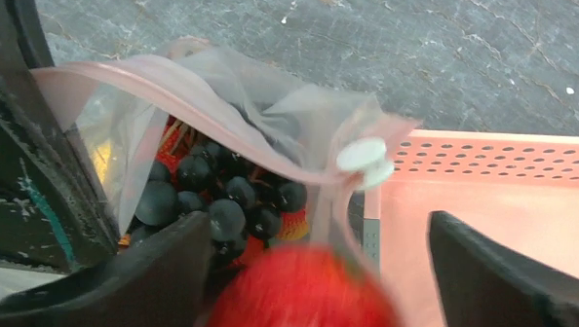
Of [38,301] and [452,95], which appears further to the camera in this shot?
[452,95]

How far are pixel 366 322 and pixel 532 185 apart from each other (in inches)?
11.67

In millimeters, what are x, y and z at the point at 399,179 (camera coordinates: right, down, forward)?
(95, 14, 359)

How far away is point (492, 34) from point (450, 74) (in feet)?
0.218

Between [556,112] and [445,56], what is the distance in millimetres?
115

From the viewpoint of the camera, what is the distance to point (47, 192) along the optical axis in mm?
98

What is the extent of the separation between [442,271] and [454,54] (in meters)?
0.328

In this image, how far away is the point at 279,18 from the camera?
0.436m

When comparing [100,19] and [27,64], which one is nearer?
[27,64]

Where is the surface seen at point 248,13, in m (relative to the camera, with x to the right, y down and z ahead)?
(-0.042, -0.155, 0.441)

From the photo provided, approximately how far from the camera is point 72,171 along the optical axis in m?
0.098

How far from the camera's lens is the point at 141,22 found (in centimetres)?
44.7

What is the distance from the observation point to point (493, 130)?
37.3 cm

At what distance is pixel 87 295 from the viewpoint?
0.259 feet

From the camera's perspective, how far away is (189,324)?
0.417 ft

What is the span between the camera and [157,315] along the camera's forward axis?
0.105m

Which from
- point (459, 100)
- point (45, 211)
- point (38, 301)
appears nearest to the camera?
point (38, 301)

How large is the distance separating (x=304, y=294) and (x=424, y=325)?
0.237 meters

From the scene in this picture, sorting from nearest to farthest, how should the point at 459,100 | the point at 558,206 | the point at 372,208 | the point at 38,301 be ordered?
the point at 38,301, the point at 372,208, the point at 558,206, the point at 459,100

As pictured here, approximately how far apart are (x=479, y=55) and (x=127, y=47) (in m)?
0.350

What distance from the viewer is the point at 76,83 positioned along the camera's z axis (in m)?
0.093

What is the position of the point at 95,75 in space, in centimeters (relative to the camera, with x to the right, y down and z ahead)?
(-4.1, -1.9, 9.3)
